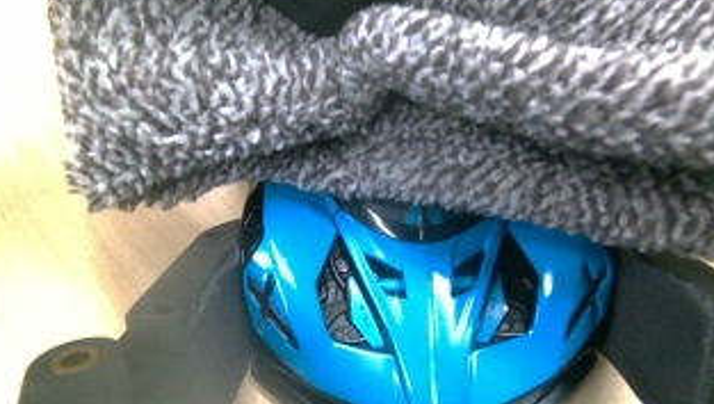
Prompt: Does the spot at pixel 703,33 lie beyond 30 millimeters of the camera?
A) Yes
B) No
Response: A

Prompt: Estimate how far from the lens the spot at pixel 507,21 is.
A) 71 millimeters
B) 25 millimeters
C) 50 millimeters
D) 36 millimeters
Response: A

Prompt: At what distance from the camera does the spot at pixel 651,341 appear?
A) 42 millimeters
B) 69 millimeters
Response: B

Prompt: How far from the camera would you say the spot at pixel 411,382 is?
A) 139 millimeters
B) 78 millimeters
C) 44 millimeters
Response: B

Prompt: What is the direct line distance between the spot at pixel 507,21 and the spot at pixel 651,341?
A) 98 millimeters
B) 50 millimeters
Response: B

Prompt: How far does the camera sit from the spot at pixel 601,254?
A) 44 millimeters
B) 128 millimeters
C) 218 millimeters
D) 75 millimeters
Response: D

